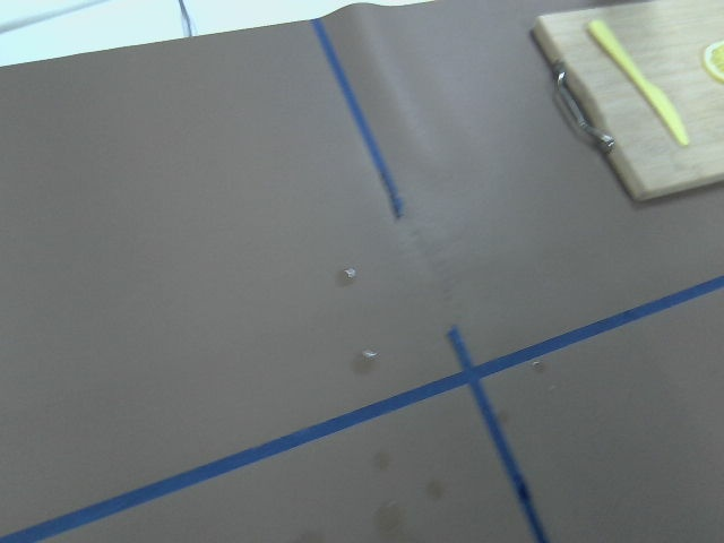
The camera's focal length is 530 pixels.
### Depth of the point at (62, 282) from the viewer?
The depth is 15.7 in.

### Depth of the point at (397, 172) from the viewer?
The depth is 19.1 in.

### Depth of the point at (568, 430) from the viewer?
The depth is 15.9 in.

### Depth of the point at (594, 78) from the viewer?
The depth is 21.6 in.

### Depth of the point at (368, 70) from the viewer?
The depth is 21.1 in.

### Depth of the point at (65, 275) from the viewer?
The depth is 15.8 in.

